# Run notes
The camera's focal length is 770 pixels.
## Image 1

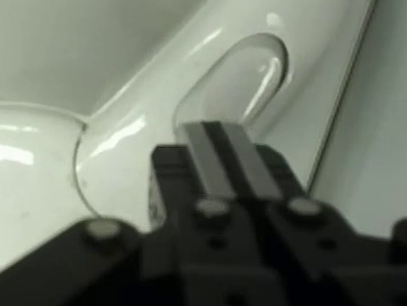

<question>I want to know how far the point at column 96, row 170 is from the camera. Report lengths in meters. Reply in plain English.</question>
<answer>Judging by eye, the point at column 96, row 170 is 0.199 meters from the camera.</answer>
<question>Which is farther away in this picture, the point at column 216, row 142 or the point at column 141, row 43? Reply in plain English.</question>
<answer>Of the point at column 216, row 142 and the point at column 141, row 43, the one sitting further away is the point at column 141, row 43.</answer>
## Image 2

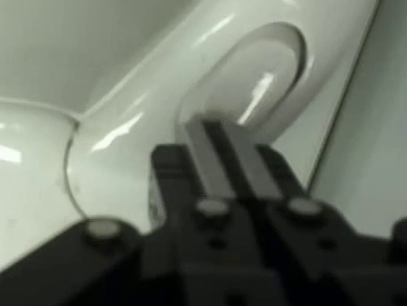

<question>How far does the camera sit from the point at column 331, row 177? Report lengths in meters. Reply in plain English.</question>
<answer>Looking through the camera, the point at column 331, row 177 is about 0.448 meters away.</answer>
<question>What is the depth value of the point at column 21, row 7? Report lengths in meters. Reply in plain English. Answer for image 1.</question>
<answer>The depth at the point at column 21, row 7 is 0.232 meters.</answer>
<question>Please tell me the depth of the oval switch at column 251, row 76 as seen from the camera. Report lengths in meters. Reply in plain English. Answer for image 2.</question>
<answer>The oval switch at column 251, row 76 is at a depth of 0.166 meters.</answer>
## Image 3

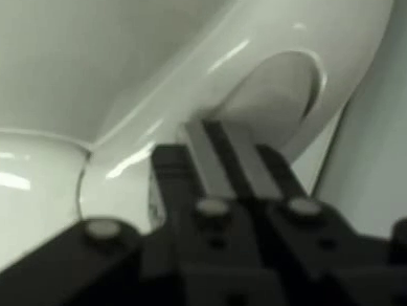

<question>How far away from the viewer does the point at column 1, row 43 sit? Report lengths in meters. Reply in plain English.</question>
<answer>The distance from the camera to the point at column 1, row 43 comes out to 0.197 meters.</answer>
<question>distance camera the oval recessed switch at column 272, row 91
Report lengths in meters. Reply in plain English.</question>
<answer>The oval recessed switch at column 272, row 91 sits 0.173 meters from the camera.</answer>
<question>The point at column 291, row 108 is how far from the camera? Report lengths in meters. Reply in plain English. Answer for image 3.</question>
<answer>The point at column 291, row 108 sits 0.177 meters from the camera.</answer>
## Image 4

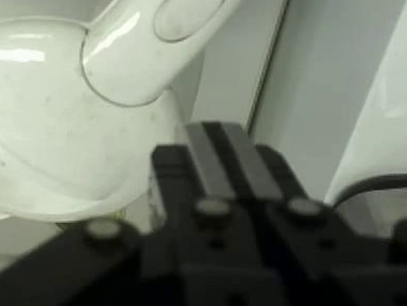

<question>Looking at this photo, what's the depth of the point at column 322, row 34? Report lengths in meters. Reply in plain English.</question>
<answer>In camera coordinates, the point at column 322, row 34 has a depth of 0.472 meters.</answer>
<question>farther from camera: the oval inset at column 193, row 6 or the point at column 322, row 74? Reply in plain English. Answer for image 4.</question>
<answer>Seen from the camera, of the oval inset at column 193, row 6 and the point at column 322, row 74 the further one is the point at column 322, row 74.</answer>
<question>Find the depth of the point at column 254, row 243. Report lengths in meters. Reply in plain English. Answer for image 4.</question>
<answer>The distance between the lens and the point at column 254, row 243 is 0.126 meters.</answer>
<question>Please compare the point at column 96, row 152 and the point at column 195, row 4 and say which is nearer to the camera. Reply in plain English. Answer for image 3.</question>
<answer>Of the point at column 96, row 152 and the point at column 195, row 4, the one in front from the camera's view is the point at column 96, row 152.</answer>
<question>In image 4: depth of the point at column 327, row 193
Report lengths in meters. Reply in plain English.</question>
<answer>The distance between the lens and the point at column 327, row 193 is 0.447 meters.</answer>
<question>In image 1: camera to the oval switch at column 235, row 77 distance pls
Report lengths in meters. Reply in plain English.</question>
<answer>From the lens, the oval switch at column 235, row 77 is about 0.185 meters away.</answer>
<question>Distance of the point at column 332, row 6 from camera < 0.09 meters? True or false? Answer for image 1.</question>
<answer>False</answer>
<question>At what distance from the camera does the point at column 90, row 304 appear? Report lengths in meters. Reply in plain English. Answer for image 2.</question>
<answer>In camera coordinates, the point at column 90, row 304 has a depth of 0.110 meters.</answer>
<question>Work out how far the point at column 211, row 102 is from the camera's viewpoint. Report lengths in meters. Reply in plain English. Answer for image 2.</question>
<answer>The range from the camera to the point at column 211, row 102 is 0.169 meters.</answer>
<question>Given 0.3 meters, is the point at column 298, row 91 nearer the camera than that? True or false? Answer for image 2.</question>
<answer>True</answer>
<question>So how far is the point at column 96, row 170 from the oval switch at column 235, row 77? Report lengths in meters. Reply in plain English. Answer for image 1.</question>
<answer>A string stretched from the point at column 96, row 170 to the oval switch at column 235, row 77 would measure 0.044 meters.</answer>
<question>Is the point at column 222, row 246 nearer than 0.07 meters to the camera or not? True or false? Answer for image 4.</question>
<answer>False</answer>
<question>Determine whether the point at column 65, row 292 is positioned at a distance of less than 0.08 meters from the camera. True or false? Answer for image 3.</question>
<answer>False</answer>
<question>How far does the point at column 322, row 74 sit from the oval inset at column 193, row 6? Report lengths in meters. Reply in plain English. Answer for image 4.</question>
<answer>Straight-line distance, the oval inset at column 193, row 6 to the point at column 322, row 74: 0.225 meters.</answer>
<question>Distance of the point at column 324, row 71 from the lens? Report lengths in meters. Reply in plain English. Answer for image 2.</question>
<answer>In camera coordinates, the point at column 324, row 71 has a depth of 0.172 meters.</answer>
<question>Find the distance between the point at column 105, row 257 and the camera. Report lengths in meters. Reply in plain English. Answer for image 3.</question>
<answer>Judging by eye, the point at column 105, row 257 is 0.116 meters from the camera.</answer>
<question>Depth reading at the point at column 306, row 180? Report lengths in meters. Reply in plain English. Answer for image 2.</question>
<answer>The point at column 306, row 180 is at a depth of 0.461 meters.</answer>
